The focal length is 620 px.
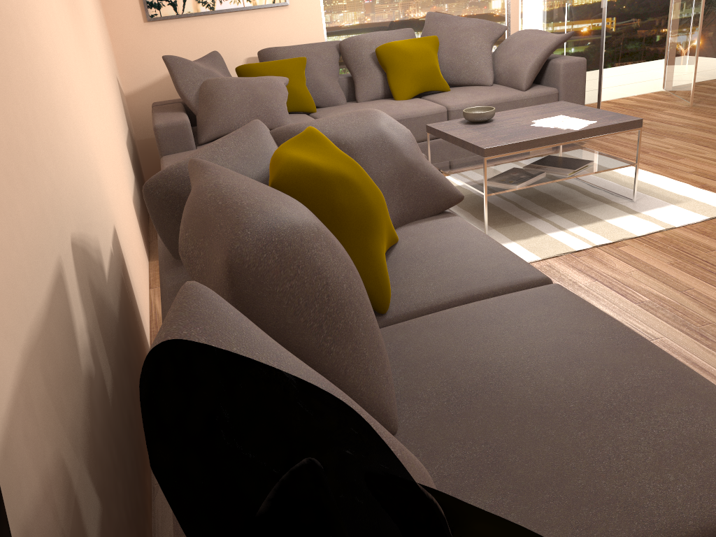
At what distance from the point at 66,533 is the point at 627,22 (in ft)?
37.1

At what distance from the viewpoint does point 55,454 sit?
1151 millimetres

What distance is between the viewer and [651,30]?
10.2 m

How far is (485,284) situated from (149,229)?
329 cm

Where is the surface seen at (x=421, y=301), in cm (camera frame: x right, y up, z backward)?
(20, -11, -201)

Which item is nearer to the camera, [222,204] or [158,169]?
[222,204]

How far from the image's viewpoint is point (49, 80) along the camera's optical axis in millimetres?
1962

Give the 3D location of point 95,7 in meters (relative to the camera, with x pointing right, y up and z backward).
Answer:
(-1.89, 1.88, -4.46)

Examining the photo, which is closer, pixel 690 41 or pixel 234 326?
pixel 234 326

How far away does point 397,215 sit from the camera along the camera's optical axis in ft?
8.36

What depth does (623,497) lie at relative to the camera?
46.9 inches

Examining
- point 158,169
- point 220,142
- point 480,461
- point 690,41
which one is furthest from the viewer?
point 690,41

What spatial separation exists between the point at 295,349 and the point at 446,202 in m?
1.56

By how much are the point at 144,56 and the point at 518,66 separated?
10.7ft

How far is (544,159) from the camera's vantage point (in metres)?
4.25

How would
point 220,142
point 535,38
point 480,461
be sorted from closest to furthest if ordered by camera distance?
point 480,461 → point 220,142 → point 535,38

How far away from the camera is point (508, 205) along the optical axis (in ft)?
14.2

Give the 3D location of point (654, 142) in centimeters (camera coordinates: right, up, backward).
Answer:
(257, 110, -539)

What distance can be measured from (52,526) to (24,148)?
0.86 metres

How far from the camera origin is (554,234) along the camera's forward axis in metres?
3.77

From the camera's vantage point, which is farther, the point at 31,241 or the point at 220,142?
the point at 220,142

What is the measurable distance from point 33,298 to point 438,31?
5.07m

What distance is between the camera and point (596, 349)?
162 cm
